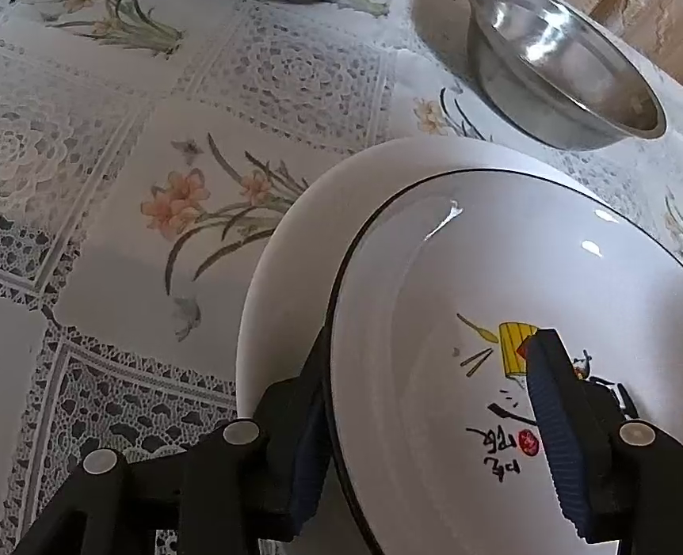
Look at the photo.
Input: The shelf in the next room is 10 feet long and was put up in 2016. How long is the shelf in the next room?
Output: The shelf in the next room is 10 feet long.
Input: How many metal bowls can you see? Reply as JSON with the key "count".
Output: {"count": 1}
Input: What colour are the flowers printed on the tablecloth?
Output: Orange-pink
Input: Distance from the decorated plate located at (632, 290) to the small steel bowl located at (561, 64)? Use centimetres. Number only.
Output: 21.1
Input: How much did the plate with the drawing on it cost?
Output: I can't tell what that plate cost from the photo.
